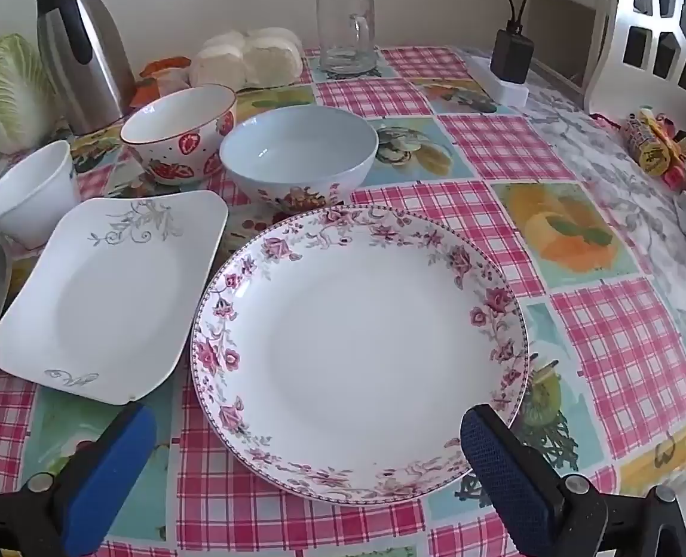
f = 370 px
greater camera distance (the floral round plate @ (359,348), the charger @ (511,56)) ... the charger
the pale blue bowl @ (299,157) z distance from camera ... 28 cm
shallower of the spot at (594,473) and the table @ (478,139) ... the spot at (594,473)
